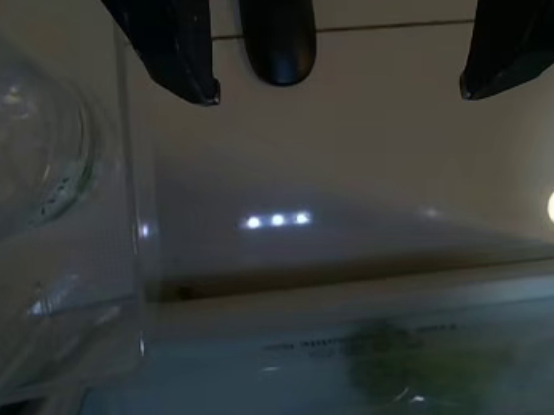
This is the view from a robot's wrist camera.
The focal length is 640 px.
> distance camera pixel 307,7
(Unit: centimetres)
62.1 centimetres
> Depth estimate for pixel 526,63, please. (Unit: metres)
0.093 metres
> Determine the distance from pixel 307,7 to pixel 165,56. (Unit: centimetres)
56.1 centimetres
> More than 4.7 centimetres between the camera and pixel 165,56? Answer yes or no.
yes
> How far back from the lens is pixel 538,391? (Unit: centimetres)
41.9 centimetres
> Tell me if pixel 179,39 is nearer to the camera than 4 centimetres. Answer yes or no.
no
